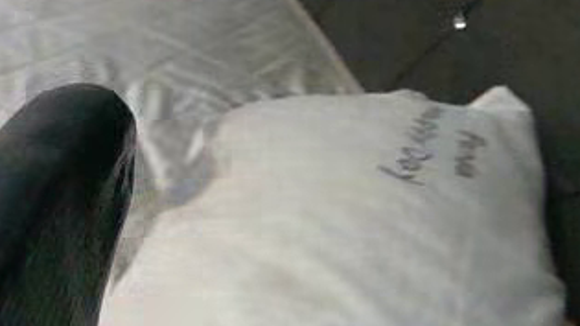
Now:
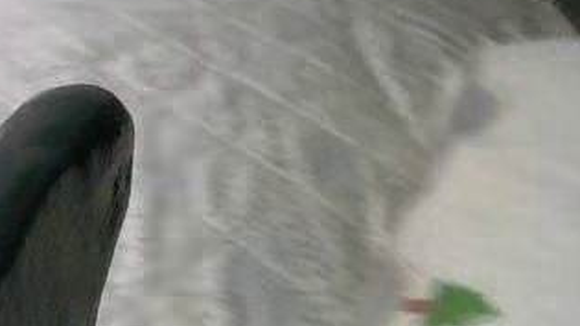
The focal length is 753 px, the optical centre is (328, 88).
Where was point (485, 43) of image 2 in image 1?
[260, 99]
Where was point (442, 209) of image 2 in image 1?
[124, 295]
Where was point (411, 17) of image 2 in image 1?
[186, 77]
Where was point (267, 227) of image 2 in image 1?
out of view
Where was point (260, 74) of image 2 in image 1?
out of view
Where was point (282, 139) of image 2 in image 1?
hidden
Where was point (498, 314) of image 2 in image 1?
out of view
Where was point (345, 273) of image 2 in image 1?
out of view
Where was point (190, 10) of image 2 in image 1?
out of view
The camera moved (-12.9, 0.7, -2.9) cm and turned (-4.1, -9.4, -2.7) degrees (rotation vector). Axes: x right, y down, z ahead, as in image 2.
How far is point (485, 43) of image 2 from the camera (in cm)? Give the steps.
Same point in image 1: (260, 99)
Lens distortion: small
Corrected for the turn = (260, 99) rotated by (4.1, 9.4, 2.7) degrees = (385, 45)
Disparity in x = 385 - 485 = -100 px
Pixels from centre = 385 - 328 = 57 px
Depth = (focal length * move right - pixels from centre * move ahead) / disparity = (753 * (-12.9) - 57 * (-2.9)) / (-100) = (-9713.7 - (-165.3)) / (-100) = -9548.4 / (-100) = 95.5 cm
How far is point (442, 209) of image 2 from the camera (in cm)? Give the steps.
Same point in image 1: (124, 295)
Lens distortion: small
Corrected for the turn = (124, 295) rotated by (4.1, 9.4, 2.7) degrees = (247, 226)
Disparity in x = 247 - 442 = -195 px
Pixels from centre = 247 - 328 = -81 px
Depth = (focal length * move right - pixels from centre * move ahead) / disparity = (753 * (-12.9) - (-81) * (-2.9)) / (-195) = (-9713.7 - 234.9) / (-195) = -9948.6 / (-195) = 51.0 cm
